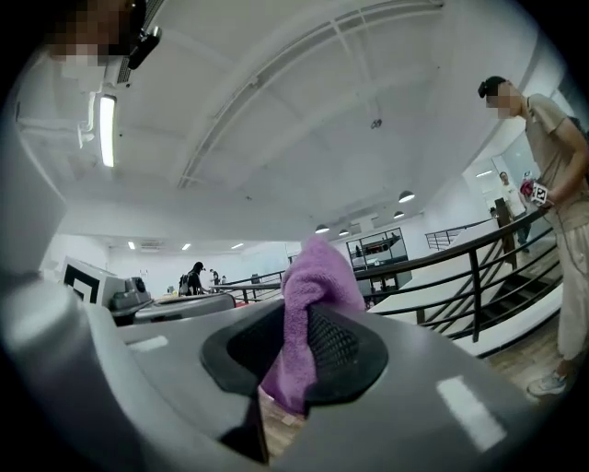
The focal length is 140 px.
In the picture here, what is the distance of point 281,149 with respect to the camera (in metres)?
2.625

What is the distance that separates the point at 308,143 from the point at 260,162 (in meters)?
1.139

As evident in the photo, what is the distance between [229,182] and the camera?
10.598 ft

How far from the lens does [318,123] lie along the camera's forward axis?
2.060 metres

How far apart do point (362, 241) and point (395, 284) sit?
319.1 cm

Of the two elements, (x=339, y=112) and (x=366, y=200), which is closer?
(x=339, y=112)

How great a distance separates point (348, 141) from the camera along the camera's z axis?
277.7 cm

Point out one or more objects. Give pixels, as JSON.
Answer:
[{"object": "purple cloth", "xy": [313, 276]}]

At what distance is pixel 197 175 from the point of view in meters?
2.578

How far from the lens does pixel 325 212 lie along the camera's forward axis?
6.604m

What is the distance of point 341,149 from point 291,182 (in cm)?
168.6

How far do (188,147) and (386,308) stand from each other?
4.445m

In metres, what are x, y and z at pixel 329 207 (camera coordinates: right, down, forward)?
(1.392, -1.060, 6.177)

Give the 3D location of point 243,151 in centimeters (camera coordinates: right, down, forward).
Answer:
(-110.1, -159.1, 244.8)

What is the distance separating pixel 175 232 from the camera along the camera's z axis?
2434 mm

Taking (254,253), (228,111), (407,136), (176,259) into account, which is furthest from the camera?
(254,253)

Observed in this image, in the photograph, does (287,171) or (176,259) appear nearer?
(287,171)

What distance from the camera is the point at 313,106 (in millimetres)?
1841
